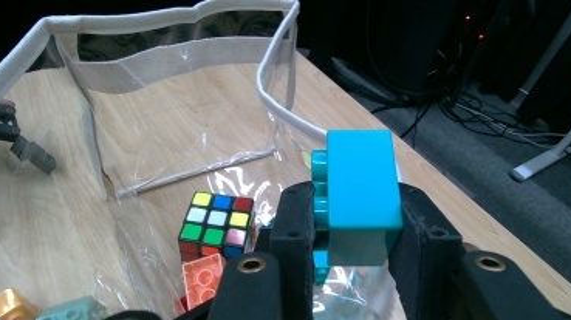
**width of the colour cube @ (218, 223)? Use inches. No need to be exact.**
around 2 inches

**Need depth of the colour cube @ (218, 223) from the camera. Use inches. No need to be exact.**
around 12 inches

